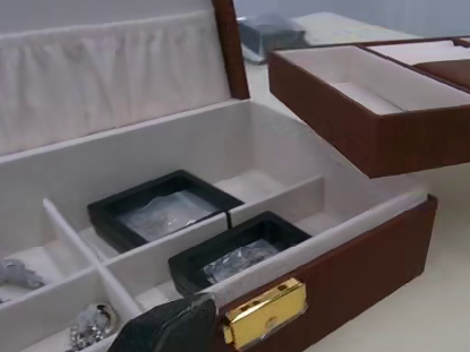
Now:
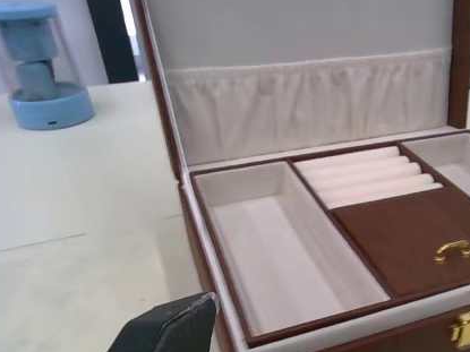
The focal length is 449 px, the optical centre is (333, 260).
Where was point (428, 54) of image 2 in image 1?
[187, 19]
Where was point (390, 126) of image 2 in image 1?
[162, 105]
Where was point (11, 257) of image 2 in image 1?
out of view
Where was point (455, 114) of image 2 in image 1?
[237, 85]
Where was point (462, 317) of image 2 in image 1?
[232, 313]
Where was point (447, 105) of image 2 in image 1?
[226, 76]
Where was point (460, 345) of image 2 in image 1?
[238, 347]
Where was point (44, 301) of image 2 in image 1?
out of view
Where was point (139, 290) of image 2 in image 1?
out of view
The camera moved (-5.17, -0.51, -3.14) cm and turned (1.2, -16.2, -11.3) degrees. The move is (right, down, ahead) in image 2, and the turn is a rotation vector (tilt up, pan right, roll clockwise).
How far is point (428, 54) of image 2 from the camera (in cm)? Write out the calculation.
In image 1: (187, 19)
Lens distortion: small
Corrected for the turn = (187, 19) rotated by (-1.2, 16.2, 11.3) degrees = (365, 28)
Parallax in x = 365 − 428 = -63 px
Pixels from centre = 365 − 333 = 32 px
Depth = (focal length × move right − pixels from centre × move ahead) ÷ parallax = (449 × (-5.17) − 32 × (-3.14)) ÷ (-63) = (-2321.33 − (-100.48)) ÷ (-63) = -2220.85 ÷ (-63) = 35.3 cm
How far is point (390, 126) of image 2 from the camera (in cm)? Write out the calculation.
In image 1: (162, 105)
Lens distortion: small
Corrected for the turn = (162, 105) rotated by (-1.2, 16.2, 11.3) degrees = (326, 107)
Parallax in x = 326 − 390 = -64 px
Pixels from centre = 326 − 333 = -7 px
Depth = (focal length × move right − pixels from centre × move ahead) ÷ parallax = (449 × (-5.17) − (-7) × (-3.14)) ÷ (-64) = (-2321.33 − 21.98) ÷ (-64) = -2343.31 ÷ (-64) = 36.6 cm
